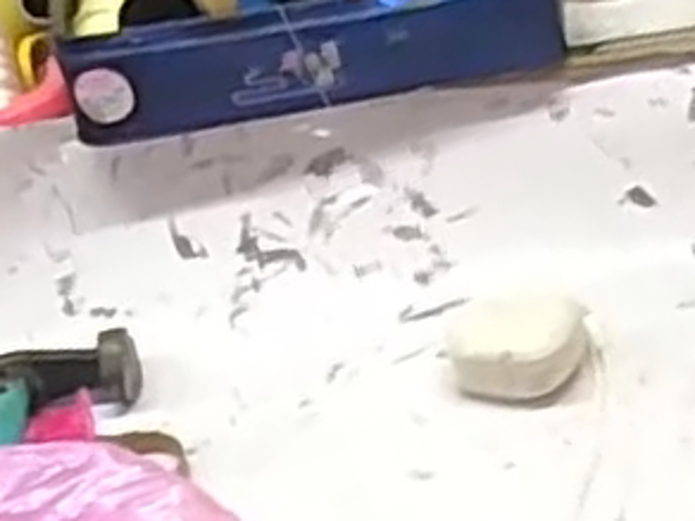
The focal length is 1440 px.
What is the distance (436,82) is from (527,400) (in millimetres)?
168

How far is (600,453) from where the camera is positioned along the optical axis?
2.009 feet

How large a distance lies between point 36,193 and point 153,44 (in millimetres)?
116

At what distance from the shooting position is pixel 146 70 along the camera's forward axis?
0.69 metres

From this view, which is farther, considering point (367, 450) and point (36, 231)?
point (36, 231)

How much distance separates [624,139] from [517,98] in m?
0.06

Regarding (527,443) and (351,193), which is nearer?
(527,443)

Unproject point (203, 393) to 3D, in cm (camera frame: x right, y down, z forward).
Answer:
(-6.9, 6.4, 69.3)

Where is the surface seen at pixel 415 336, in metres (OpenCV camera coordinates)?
(0.033, 0.037, 0.702)

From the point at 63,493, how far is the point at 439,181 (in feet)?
1.38

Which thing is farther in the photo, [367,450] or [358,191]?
[358,191]

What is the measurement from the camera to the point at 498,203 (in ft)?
2.38

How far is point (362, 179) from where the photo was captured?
0.73 meters

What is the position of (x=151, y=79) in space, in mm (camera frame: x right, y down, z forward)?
(-94, -87, 696)

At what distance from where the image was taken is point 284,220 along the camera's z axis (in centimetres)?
73.8

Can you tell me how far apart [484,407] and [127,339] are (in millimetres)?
176

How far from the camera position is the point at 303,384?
0.69 metres

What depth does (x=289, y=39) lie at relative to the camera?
0.69 meters

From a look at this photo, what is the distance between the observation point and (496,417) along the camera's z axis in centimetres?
64.7

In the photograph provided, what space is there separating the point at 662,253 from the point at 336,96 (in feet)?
0.59

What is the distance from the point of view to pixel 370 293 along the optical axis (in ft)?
2.38
